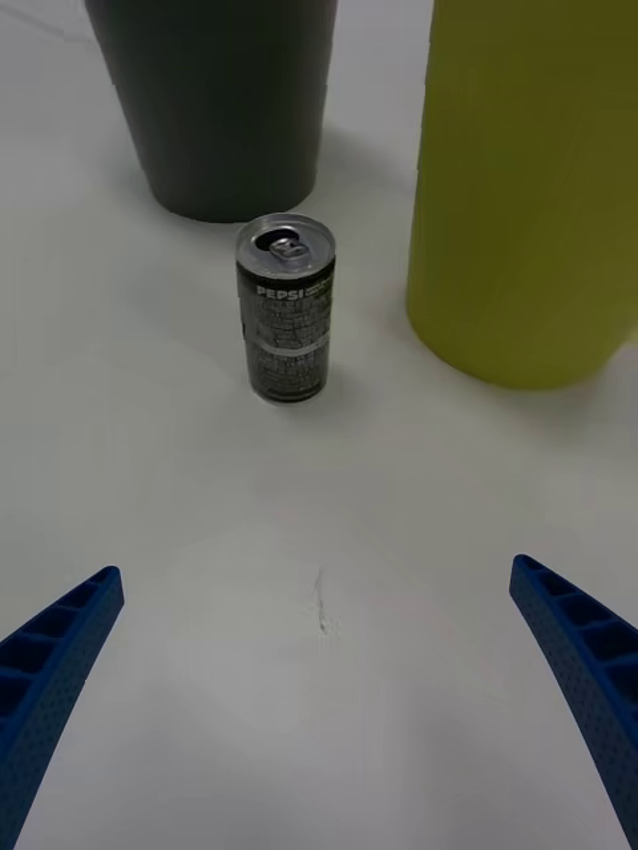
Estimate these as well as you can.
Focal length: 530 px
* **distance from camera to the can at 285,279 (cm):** 25.3
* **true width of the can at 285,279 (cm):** 4.9
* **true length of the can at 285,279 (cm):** 11.0
